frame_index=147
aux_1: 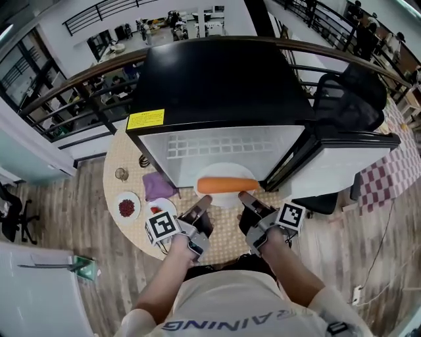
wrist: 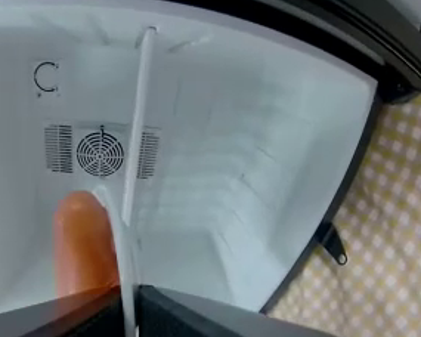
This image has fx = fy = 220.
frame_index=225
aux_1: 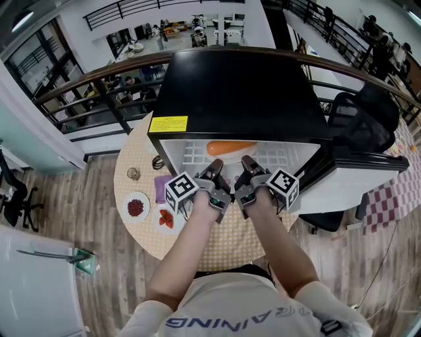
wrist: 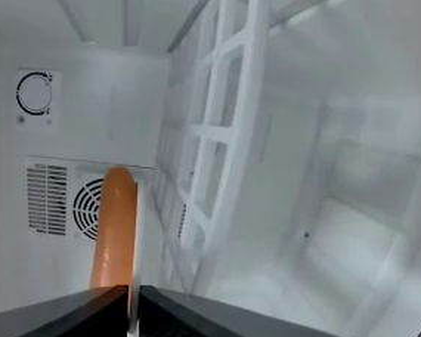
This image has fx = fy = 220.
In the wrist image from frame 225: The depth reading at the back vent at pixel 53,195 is 18.1 cm.
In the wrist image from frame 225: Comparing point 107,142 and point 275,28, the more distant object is point 107,142.
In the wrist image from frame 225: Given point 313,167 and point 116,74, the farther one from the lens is point 313,167.
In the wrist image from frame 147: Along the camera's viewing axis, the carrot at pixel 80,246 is 9.5 cm out.
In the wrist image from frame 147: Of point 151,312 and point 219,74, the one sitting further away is point 219,74.
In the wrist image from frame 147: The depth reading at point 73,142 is 29.0 cm.
